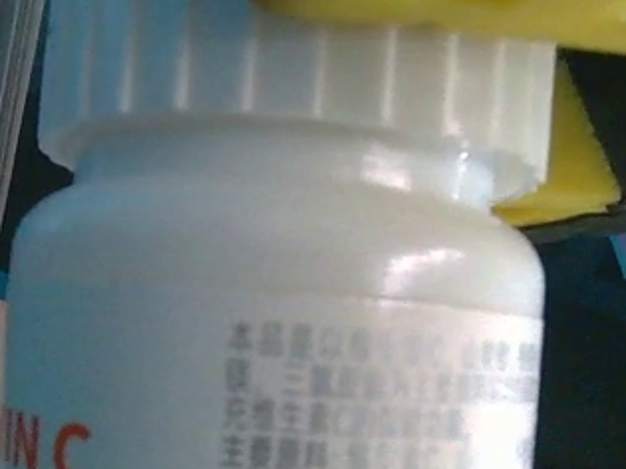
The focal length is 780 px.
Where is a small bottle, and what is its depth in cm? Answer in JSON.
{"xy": [271, 372], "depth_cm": 4.9}
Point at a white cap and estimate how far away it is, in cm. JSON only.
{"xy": [156, 38], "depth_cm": 5.3}
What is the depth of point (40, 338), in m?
0.056
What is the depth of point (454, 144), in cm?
5.4
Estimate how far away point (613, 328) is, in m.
0.606
